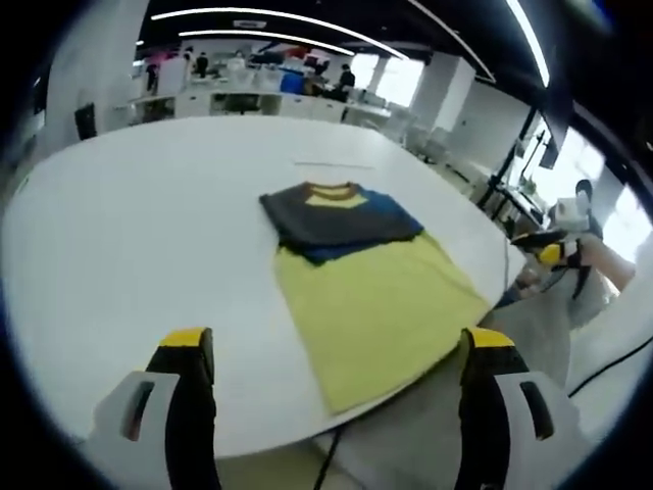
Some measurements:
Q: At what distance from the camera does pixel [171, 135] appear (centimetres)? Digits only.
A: 56.6
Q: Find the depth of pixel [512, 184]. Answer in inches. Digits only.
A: 29.8
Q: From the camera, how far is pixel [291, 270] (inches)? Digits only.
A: 11.9
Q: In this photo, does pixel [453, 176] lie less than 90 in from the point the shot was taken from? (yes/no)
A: No
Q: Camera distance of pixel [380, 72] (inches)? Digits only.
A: 232.1
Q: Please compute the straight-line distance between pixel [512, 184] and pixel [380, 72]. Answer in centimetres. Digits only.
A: 766.9
